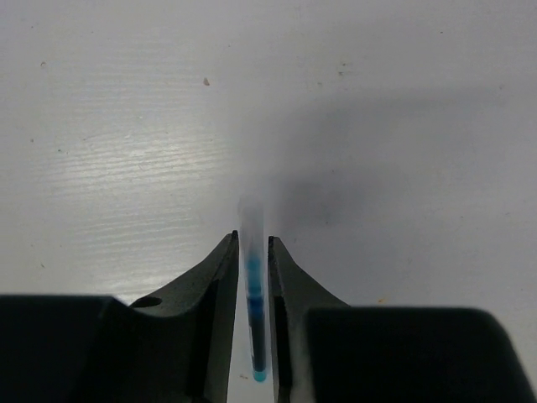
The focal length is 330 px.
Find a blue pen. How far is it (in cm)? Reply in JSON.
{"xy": [254, 294], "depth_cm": 21.3}
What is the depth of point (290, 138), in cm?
20.0
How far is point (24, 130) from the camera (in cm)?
18.8
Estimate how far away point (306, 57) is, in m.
0.193
